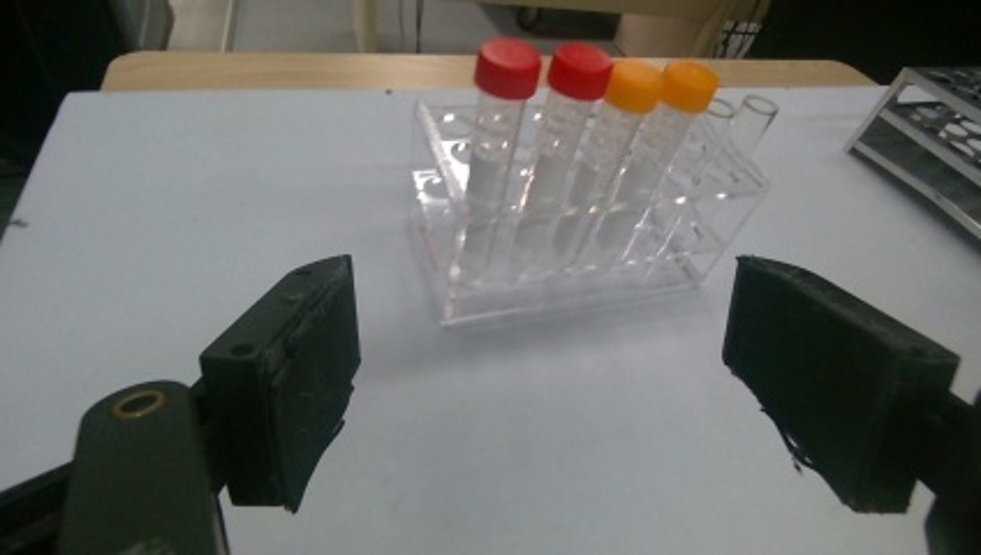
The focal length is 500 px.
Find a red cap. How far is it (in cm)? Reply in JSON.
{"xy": [581, 68], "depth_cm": 16.3}
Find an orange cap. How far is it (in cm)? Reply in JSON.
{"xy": [635, 86], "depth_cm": 17.5}
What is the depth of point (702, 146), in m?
0.250
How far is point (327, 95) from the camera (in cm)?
36.0
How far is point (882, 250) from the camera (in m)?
0.340
